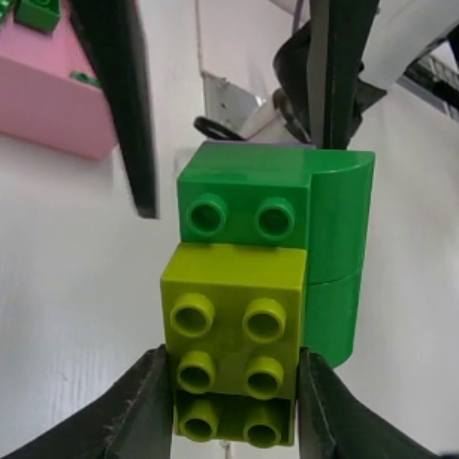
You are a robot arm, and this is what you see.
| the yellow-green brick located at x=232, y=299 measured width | 3 centimetres |
